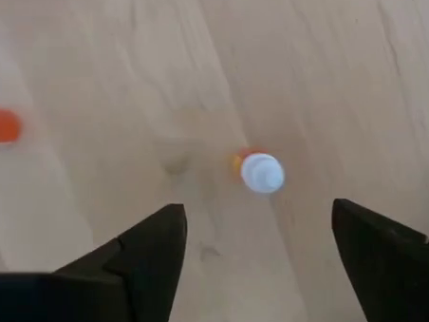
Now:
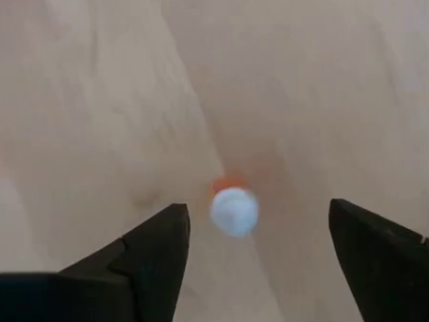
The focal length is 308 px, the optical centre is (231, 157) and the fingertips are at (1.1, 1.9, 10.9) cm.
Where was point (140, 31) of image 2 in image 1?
[175, 10]
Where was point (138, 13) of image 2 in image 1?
out of view
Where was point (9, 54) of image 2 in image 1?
[52, 27]
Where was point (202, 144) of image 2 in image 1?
[229, 117]
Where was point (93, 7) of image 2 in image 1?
out of view
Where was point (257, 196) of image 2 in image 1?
[281, 162]
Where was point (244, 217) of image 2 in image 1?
[273, 176]
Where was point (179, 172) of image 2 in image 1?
[207, 141]
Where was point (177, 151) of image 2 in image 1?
[206, 123]
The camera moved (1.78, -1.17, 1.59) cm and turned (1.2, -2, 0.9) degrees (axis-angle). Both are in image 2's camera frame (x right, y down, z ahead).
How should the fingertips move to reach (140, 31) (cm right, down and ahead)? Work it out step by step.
Match in image 1: (175, 10)
Lens distortion: small
Without the rotation = (175, 10) rotated by (-1.2, 2, -0.9) degrees = (184, 19)
Disparity in x = 184 - 140 = 44 px
Pixels from centre = 184 - 231 = -47 px
Depth = (focal length * move right - pixels from centre * move ahead) / disparity = (308 * 1.78 - (-47) * 1.59) / 44 = (548.24 - (-74.73)) / 44 = 622.97 / 44 = 14.2 cm
Right of the camera = (x - centre x) * depth / focal length = (140 - 231) * 14.2 / 308 = -4.2 cm
Down from the camera = (y - centre y) * depth / focal length = (31 - 157) * 14.2 / 308 = -5.8 cm
Offset = (right, down, depth) - fingertips = (-4.2, -5.8, 14.2) - (1.1, 1.9, 10.9) = (-5.3, -7.7, 3.3) cm
Is that point where the fingertips would close? no
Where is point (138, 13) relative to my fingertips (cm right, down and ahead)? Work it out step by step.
Match in image 1: out of view, so can't triangulate
Depth by eye ~ 14.1 cm
Right of the camera = (x - centre x) * depth / focal length = (138 - 231) * 14.1 / 308 = -4.3 cm
Down from the camera = (y - centre y) * depth / focal length = (13 - 157) * 14.1 / 308 = -6.6 cm
Offset = (right, down, depth) - fingertips = (-4.3, -6.6, 14.1) - (1.1, 1.9, 10.9) = (-5.4, -8.5, 3.2) cm
Is that point where the fingertips would close? no
